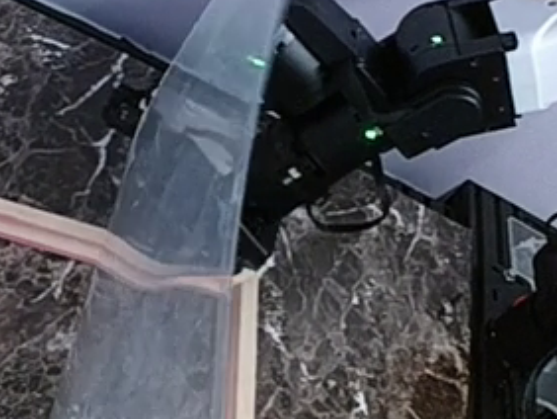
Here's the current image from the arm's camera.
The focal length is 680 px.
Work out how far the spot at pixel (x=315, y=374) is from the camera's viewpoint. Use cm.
I'd estimate 52.5 cm.
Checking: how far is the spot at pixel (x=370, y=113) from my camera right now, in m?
0.395 m from the camera.
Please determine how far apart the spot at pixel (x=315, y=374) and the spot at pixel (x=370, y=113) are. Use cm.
About 22.7 cm.
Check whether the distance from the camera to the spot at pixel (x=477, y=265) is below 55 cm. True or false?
false
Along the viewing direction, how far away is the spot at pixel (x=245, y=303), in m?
Around 0.530 m.
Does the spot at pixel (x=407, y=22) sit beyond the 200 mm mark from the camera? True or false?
true
